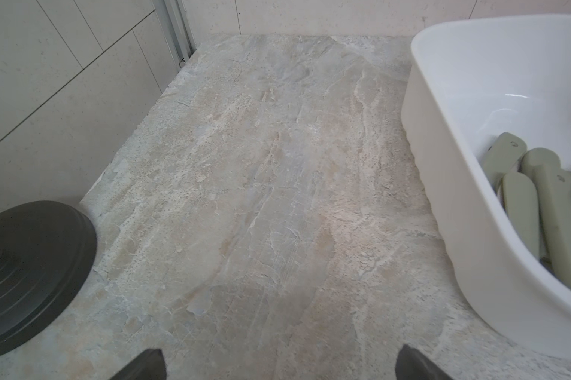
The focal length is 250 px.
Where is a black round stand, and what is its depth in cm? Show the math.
Position in the image: (11, 273)
Edge pixels: (14, 207), (14, 348)
Size in pixels = 348 - 207 = 141 px
Real size ~ 10.1 cm
Distance from the camera = focal length * real size / size in pixels = 250 * 10.1 / 141 = 17.9 cm
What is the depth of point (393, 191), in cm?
19.7
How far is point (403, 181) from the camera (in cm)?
20.1
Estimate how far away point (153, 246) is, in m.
0.191
